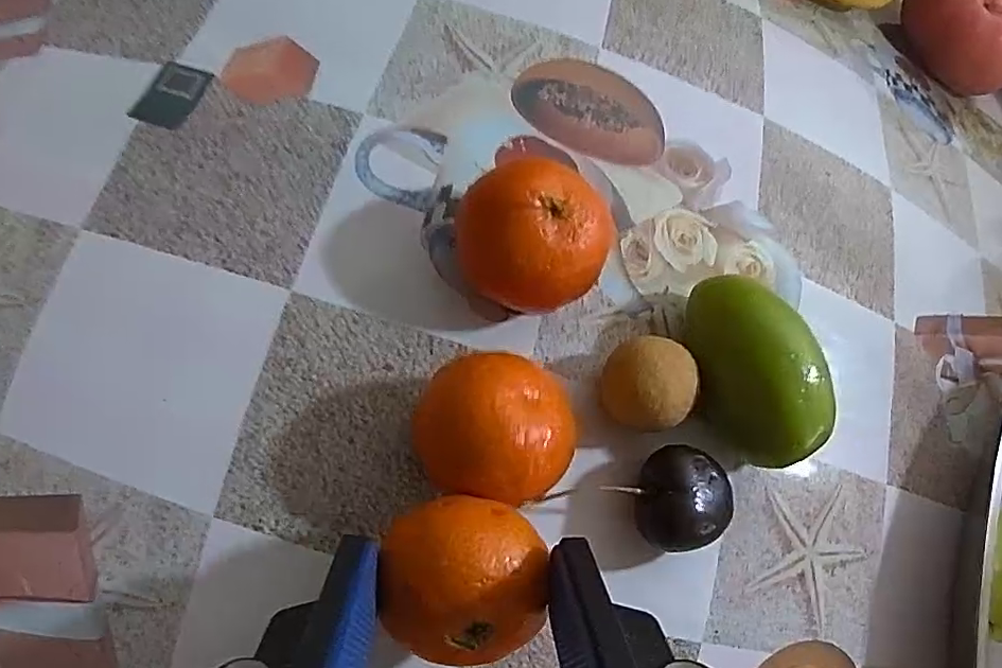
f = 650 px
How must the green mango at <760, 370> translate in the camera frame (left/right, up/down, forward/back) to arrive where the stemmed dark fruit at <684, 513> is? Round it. 2 cm left; 3 cm down; 0 cm back
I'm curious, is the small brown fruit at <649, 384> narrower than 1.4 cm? nope
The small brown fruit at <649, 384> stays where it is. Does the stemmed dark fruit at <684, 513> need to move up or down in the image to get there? up
